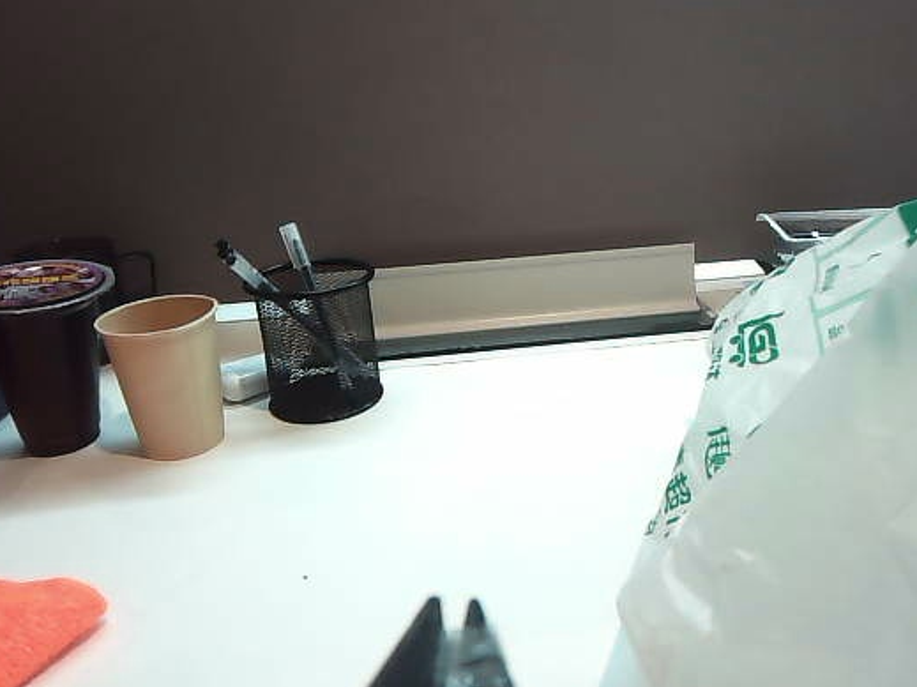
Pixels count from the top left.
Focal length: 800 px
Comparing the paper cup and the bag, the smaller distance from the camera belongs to the bag.
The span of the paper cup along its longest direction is 0.110 metres.
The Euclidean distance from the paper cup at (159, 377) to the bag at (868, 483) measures 0.424 metres.
